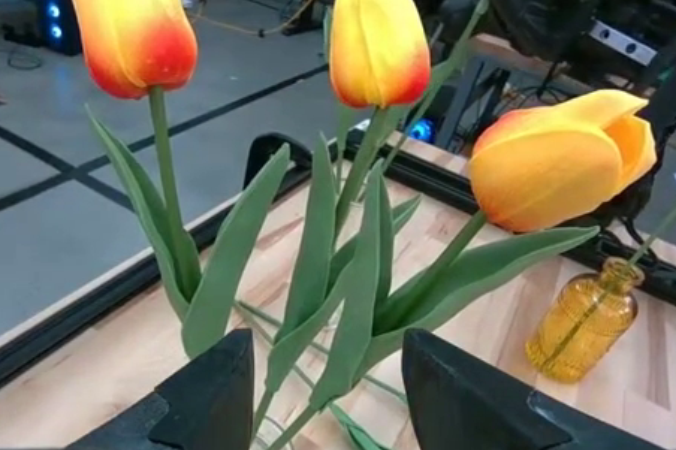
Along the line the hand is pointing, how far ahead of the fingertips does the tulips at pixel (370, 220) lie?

That'd be 5.1 cm.

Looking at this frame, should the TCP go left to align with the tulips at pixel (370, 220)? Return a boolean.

False

